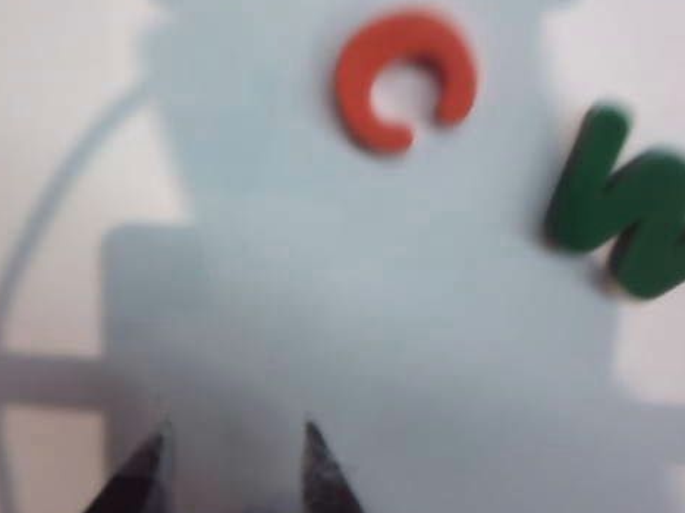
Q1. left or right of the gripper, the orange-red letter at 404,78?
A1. right

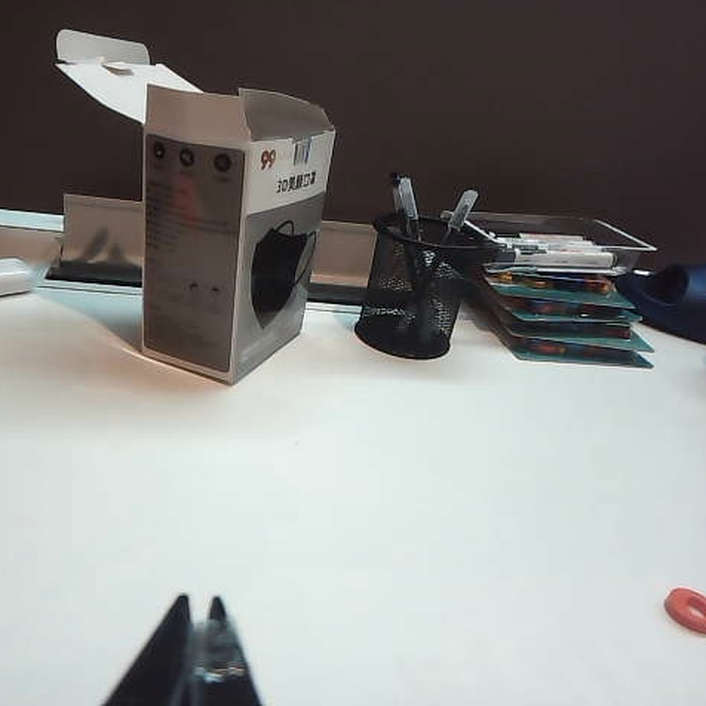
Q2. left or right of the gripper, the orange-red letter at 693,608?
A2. right

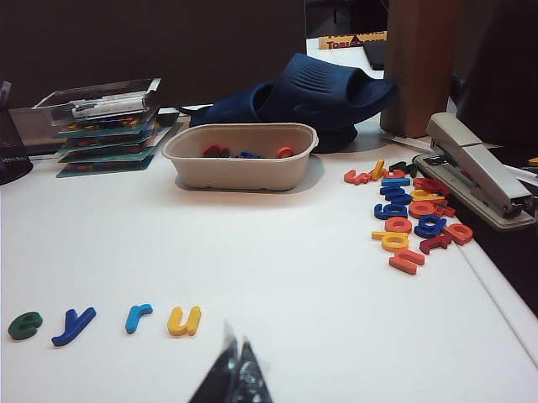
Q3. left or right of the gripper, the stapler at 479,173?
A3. right

